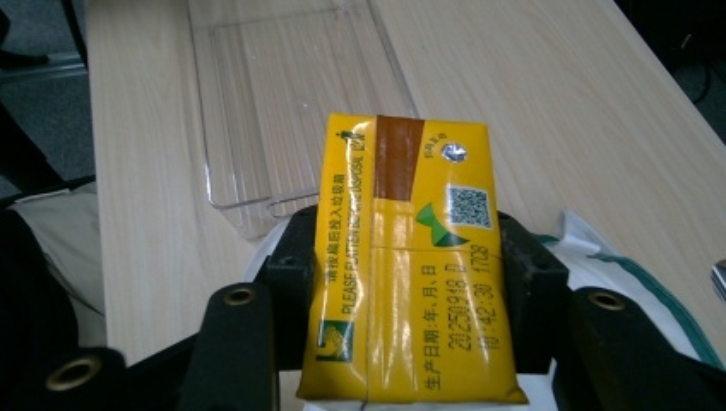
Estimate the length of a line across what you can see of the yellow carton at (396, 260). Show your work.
Physical size ≈ 3.8 cm
Edge pixels: (317, 257), (500, 264)
Size in pixels = √((500 - 317)² + (264 - 257)²) = 183 px
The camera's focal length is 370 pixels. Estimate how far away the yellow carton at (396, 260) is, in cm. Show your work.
Depth = focal length · physical size / size in pixels = 370 · 3.8 / 183 = 7.7 cm
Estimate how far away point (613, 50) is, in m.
0.416
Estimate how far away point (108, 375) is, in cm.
5.4
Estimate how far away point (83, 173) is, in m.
1.012
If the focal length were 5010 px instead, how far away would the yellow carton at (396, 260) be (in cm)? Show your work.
Depth = focal length · physical size / size in pixels = 5010 · 3.8 / 183 = 104.0 cm
